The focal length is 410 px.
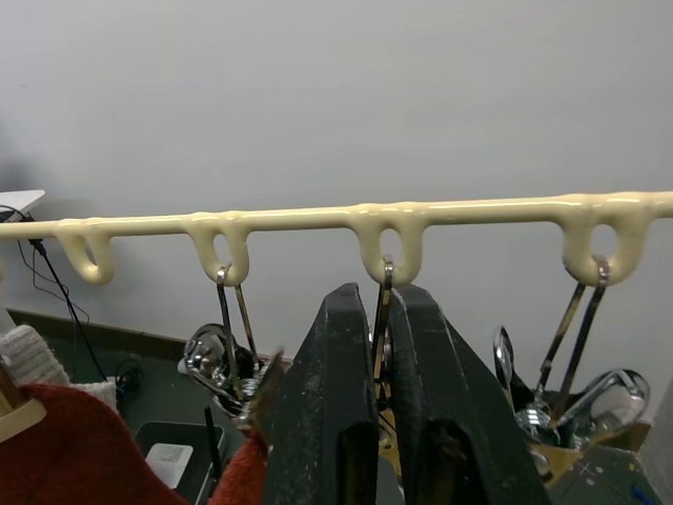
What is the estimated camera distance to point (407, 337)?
0.076 meters

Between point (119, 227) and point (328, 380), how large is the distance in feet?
0.310

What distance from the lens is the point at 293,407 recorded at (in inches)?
2.52

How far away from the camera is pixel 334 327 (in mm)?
77

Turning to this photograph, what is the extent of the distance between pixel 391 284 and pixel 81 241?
0.101 meters

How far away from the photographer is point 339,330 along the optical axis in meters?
0.076

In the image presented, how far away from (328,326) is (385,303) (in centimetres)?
2.6

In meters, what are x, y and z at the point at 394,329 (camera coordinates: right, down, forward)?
(0.012, 0.016, 0.084)

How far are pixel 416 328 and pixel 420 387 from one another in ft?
0.045

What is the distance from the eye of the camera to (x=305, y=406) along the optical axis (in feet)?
0.204

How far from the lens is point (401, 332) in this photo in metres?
0.079

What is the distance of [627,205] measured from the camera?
0.319 ft

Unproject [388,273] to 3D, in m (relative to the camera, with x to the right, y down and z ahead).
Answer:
(0.013, 0.006, 0.106)

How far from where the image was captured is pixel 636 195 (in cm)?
9.8

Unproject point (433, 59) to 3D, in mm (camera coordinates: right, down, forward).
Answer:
(140, -276, 592)

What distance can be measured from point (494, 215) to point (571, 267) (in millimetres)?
28

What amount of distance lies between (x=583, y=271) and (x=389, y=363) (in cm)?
5.7

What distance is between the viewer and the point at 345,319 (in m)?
0.079
